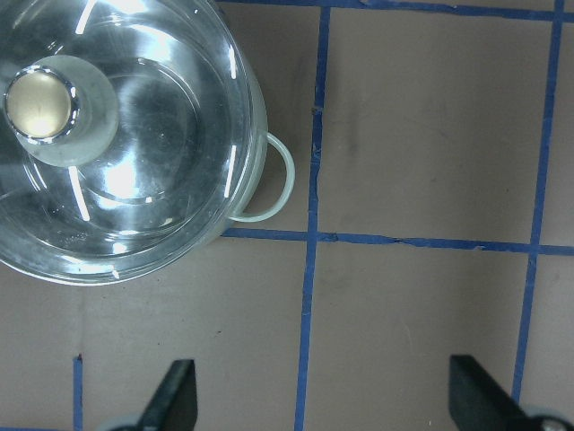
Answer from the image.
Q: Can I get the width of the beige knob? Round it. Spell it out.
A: four centimetres
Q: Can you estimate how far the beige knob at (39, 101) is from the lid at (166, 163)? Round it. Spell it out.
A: fifteen centimetres
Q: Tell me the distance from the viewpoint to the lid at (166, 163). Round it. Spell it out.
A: thirty-eight centimetres
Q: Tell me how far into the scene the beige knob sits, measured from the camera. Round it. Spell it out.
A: twenty-three centimetres
